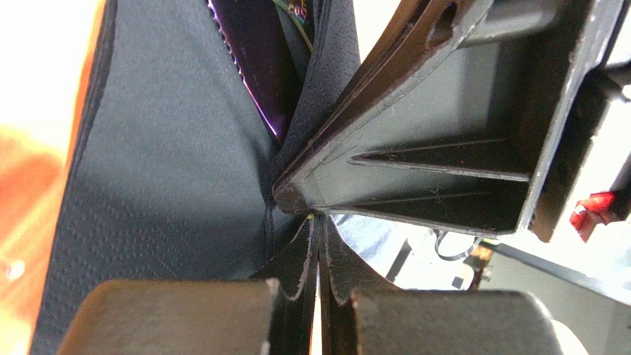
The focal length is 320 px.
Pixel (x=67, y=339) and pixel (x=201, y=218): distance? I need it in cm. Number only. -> 6.8
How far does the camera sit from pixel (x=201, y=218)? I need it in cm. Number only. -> 9.8
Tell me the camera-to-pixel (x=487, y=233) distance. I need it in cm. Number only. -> 9.5
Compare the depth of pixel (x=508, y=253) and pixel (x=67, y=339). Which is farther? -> pixel (x=508, y=253)
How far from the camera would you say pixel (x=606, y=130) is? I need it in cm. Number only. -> 6.4
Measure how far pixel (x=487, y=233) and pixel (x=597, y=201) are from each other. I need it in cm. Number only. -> 2.7
